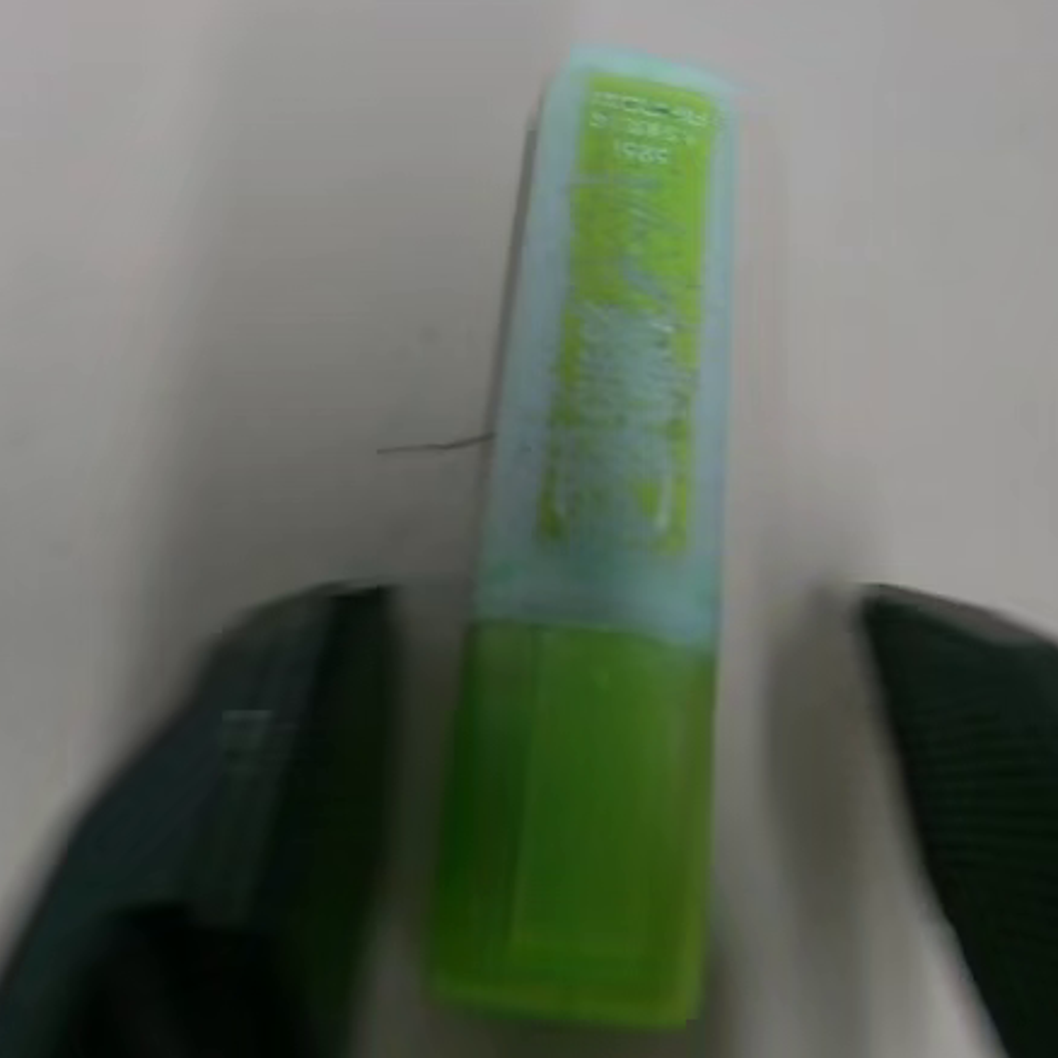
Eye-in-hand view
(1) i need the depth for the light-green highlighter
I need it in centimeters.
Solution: 8 cm
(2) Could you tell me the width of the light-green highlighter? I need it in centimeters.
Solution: 2 cm
